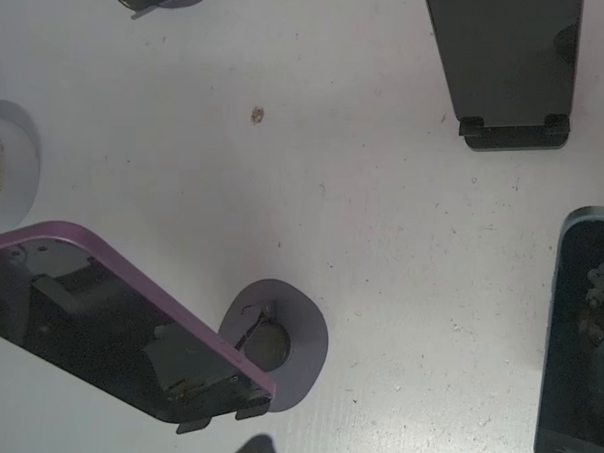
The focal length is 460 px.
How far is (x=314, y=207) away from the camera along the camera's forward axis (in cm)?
34.5

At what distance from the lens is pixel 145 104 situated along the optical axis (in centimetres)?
42.3

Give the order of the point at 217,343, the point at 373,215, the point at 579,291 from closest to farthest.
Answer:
the point at 579,291 → the point at 217,343 → the point at 373,215

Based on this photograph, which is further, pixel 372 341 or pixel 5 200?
pixel 5 200

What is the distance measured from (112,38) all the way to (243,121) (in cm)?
14.3

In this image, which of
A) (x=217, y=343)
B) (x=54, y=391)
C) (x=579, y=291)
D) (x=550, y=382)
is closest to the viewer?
(x=579, y=291)

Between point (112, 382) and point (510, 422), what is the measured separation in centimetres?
22.4

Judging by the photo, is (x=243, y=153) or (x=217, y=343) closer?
(x=217, y=343)

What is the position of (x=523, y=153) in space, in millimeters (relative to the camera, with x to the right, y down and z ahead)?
(144, -45, 272)

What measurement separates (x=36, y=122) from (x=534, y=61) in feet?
1.386

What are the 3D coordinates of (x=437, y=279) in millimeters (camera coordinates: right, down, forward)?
(91, 35, 297)

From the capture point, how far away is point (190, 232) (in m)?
0.395

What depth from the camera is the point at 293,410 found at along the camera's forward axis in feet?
1.129

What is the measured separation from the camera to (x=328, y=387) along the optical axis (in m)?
0.332

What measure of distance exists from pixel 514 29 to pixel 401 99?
132 mm

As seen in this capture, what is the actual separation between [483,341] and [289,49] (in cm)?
24.8

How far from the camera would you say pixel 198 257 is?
15.34 inches

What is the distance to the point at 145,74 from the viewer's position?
1.396 feet

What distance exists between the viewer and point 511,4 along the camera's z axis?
0.578 ft

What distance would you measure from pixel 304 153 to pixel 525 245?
6.80 inches

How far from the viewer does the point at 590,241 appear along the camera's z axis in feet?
0.436

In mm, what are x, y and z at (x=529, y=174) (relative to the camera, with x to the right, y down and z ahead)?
(147, -32, 270)

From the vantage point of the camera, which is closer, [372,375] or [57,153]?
[372,375]
